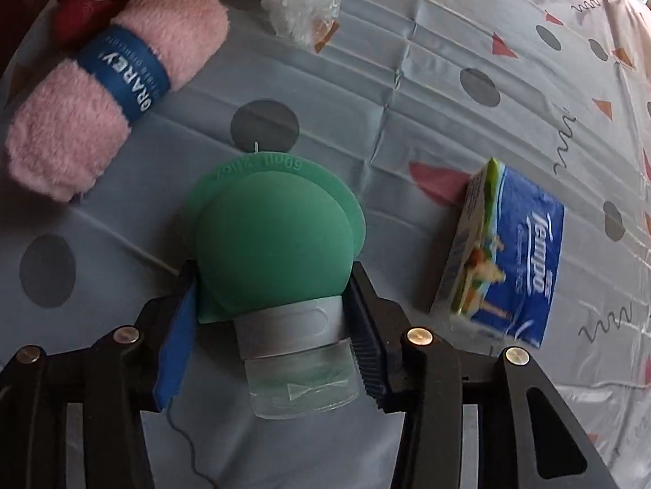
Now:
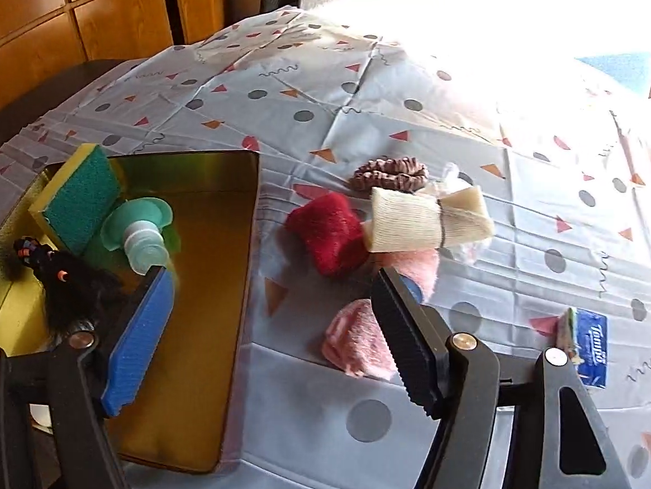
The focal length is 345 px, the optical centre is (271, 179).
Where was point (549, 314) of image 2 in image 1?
[452, 164]
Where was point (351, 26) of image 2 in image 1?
out of view
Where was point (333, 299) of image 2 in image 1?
hidden
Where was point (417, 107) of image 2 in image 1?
out of view
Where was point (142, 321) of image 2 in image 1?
on the gripper
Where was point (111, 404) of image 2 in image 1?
on the gripper
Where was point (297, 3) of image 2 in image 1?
out of view
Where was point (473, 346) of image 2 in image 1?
on the gripper
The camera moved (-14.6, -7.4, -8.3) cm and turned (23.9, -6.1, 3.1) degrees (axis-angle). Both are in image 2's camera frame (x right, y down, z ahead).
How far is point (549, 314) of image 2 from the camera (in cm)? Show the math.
Match in image 1: (452, 164)
Lens distortion: too large to triangulate
Depth by eye ≈ 21.9 cm
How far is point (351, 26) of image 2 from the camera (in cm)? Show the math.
Match in image 1: out of view, so can't triangulate
Depth by eye ≈ 74.9 cm
